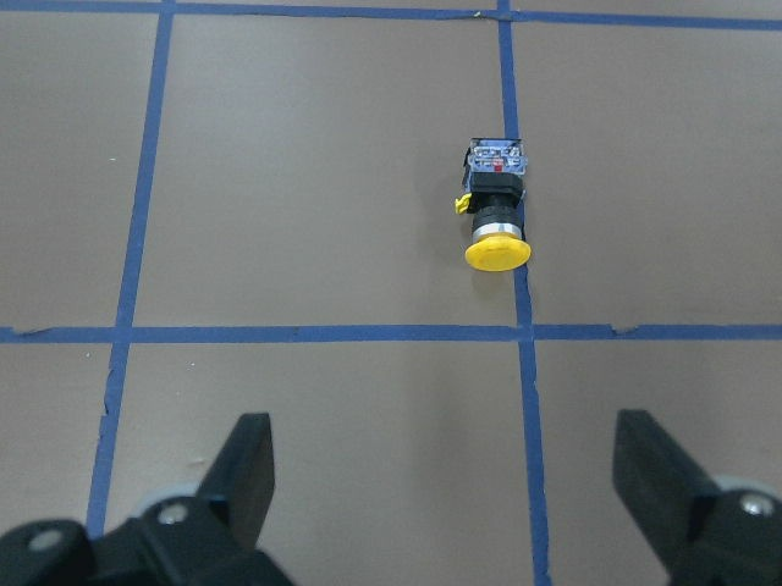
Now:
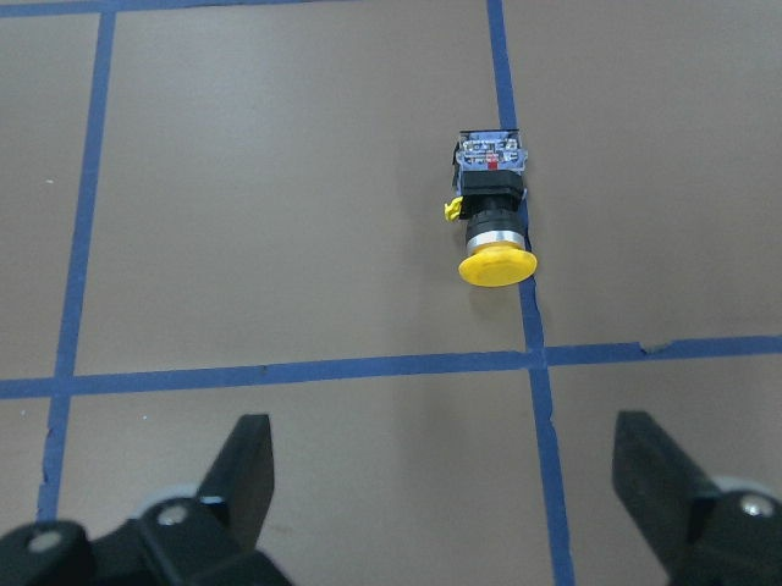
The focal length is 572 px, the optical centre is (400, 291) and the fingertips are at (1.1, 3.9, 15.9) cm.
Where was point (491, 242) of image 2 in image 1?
[494, 232]
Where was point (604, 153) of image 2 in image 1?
[592, 164]
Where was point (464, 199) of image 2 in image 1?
[473, 196]
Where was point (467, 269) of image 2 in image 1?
[472, 254]
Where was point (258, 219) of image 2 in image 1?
[294, 202]
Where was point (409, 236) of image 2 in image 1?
[423, 224]
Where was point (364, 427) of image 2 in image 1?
[378, 383]
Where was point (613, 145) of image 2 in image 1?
[601, 159]
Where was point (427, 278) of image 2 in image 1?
[436, 261]
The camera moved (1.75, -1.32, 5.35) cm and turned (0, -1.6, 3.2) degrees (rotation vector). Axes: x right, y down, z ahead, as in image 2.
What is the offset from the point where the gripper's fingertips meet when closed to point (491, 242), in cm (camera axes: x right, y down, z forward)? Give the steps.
Same point in image 1: (494, 232)
Lens distortion: small
With the camera's turn undone = (494, 232) rotated by (0, 1.6, -3.2) degrees = (507, 226)
Shift in x = 507 − 491 = 16 px
Pixels from centre = 507 − 400 = 107 px
Depth = (focal length × move right − pixels from centre × move ahead) ÷ shift = (572 × 1.75 − 107 × 5.35) ÷ 16 = (1001 − 572.45) ÷ 16 = 428.55 ÷ 16 = 26.8 cm
Right of the camera = (x − centre x) × depth ÷ focal length = (491 − 400) × 26.8 ÷ 572 = 4.3 cm
Down from the camera = (y − centre y) × depth ÷ focal length = (242 − 291) × 26.8 ÷ 572 = -2.3 cm
From the fingertips = (right, down, depth) − fingertips = (4.3, -2.3, 26.8) − (1.1, 3.9, 15.9) = (3.2, -6.2, 10.9) cm
Is that point where the fingertips would close? no
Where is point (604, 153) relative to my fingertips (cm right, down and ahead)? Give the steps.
Same point in image 1: (592, 164)
Lens distortion: small
With the camera's turn undone = (592, 164) rotated by (0, 1.6, -3.2) degrees = (602, 152)
Shift in x = 602 − 604 = -2 px, too small to triangulate
Depth by eye ≈ 32.8 cm
Right of the camera = (x − centre x) × depth ÷ focal length = (604 − 400) × 32.8 ÷ 572 = 11.7 cm
Down from the camera = (y − centre y) × depth ÷ focal length = (153 − 291) × 32.8 ÷ 572 = -7.9 cm
From the fingertips = (right, down, depth) − fingertips = (11.7, -7.9, 32.8) − (1.1, 3.9, 15.9) = (10.6, -11.8, 16.9) cm
Is that point where the fingertips would close? no
